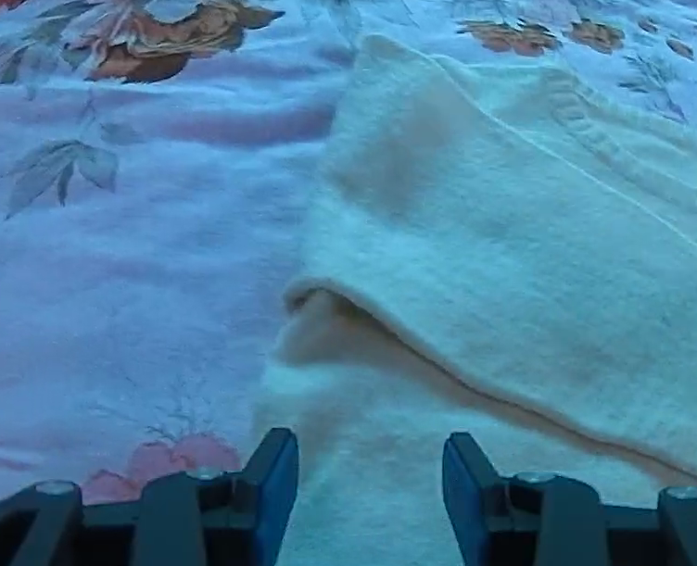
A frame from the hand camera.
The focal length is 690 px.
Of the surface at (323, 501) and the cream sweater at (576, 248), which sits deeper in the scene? Farther: the cream sweater at (576, 248)
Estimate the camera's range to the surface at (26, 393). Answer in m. Somewhere near 0.219 metres.
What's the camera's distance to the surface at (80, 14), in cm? About 39.2 centimetres from the camera.
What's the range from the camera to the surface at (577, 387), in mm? Maybe 226 millimetres.
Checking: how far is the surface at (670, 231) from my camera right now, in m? Approximately 0.287 metres.
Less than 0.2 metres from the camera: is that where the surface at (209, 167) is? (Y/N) N
